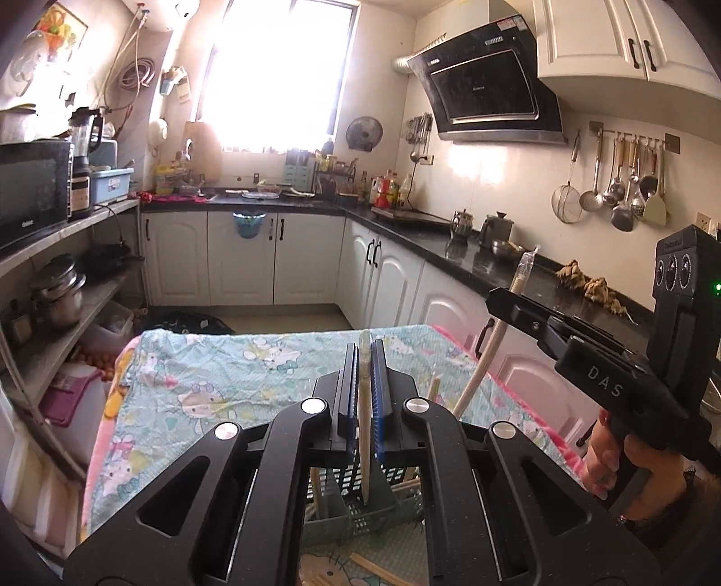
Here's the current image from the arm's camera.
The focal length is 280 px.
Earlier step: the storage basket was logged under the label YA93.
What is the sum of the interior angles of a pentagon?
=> 540 degrees
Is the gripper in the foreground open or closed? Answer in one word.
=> Closed
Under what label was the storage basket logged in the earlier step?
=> The storage basket was logged under the label YA93.
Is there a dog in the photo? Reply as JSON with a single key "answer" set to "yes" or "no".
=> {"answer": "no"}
Between the point at (x=371, y=52) and the point at (x=140, y=381), which is at greater depth?
=> The point at (x=371, y=52)
How far into the scene is the point at (x=400, y=66), counting from the camera?
=> 1.73m
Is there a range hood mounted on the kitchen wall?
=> Yes, a black range hood is mounted on the wall.
